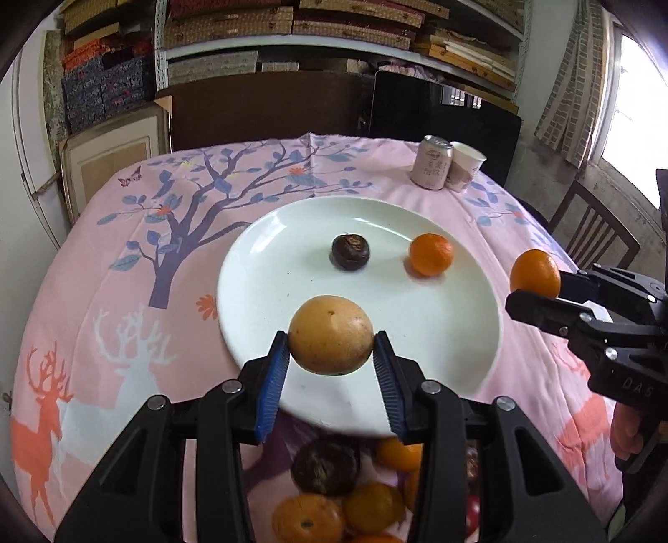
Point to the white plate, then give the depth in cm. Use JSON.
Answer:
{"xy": [259, 267], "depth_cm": 23.3}

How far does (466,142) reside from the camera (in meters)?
1.067

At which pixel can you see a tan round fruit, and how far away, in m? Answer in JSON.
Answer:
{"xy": [330, 334], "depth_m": 0.104}

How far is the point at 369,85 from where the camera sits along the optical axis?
90.1 cm

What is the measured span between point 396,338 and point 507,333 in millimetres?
138

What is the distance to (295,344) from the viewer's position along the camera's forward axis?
0.360 ft

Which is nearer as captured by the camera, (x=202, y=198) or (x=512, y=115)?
(x=202, y=198)

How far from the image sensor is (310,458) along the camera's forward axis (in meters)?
0.130

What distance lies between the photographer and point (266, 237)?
249 millimetres

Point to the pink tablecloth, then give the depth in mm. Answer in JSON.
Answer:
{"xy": [125, 258], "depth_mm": 237}

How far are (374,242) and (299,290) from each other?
0.108m

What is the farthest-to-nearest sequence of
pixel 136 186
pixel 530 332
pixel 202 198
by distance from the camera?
pixel 136 186 > pixel 202 198 > pixel 530 332

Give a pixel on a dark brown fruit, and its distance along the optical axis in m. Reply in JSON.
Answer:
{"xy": [351, 251], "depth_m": 0.246}

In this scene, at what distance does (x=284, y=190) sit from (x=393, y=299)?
0.235m

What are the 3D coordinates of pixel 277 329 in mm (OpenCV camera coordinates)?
(-43, 43, 201)

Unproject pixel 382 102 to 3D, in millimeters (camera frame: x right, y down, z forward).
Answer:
(220, -730, 894)

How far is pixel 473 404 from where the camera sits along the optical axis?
70 millimetres

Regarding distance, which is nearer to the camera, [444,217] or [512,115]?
[444,217]

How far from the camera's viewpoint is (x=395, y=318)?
223mm

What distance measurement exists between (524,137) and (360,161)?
1.430m

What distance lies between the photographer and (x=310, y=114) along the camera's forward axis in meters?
0.945
